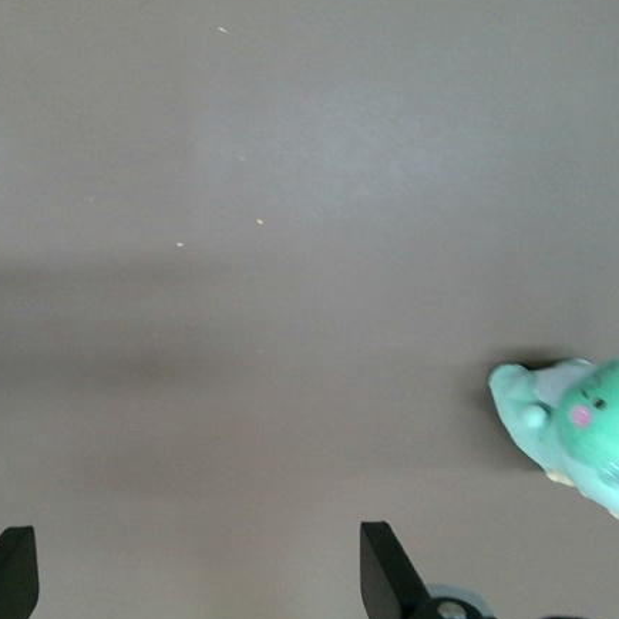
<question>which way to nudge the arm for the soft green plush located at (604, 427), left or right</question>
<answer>Should be right.</answer>
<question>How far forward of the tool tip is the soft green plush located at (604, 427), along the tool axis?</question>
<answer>0.247 m forward.</answer>
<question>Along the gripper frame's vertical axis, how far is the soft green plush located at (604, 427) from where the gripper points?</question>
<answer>It's 0.041 m down.</answer>
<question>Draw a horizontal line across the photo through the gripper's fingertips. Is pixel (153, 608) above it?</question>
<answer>No.</answer>
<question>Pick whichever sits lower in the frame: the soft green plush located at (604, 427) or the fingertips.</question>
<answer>The fingertips are lower in the frame.</answer>
